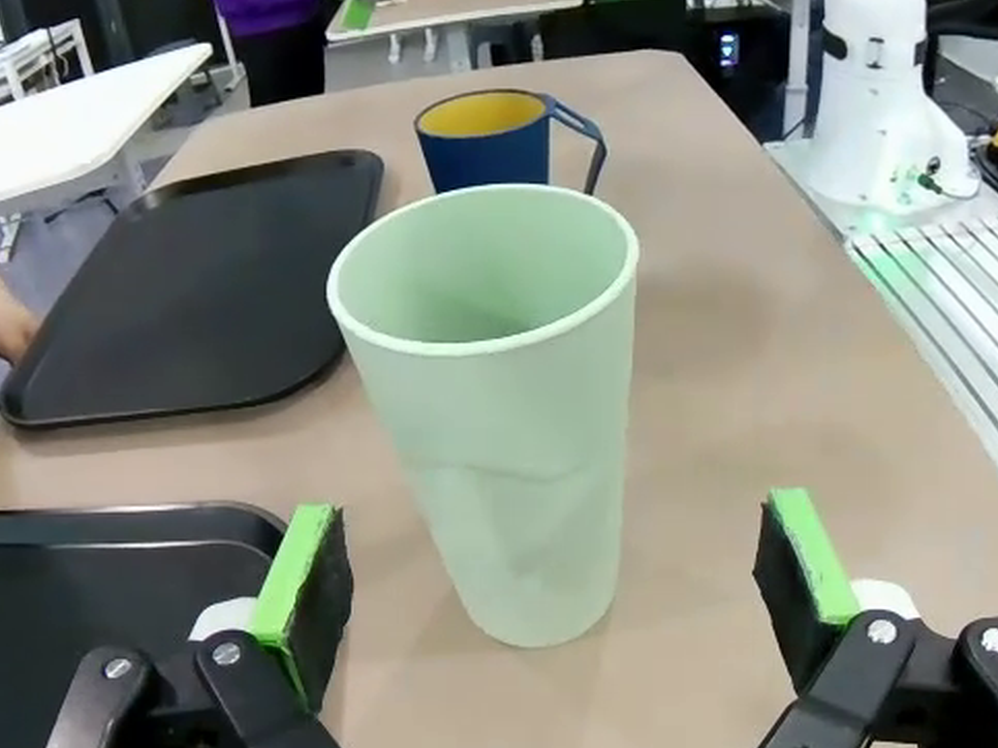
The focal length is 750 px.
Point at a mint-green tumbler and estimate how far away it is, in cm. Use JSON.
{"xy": [482, 304], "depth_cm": 25.9}
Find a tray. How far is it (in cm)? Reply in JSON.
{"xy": [193, 310], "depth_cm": 48.9}
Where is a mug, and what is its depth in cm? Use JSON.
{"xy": [482, 139], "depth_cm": 39.0}
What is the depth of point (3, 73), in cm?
269.4
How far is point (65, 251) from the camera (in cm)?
255.9
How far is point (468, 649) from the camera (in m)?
0.271
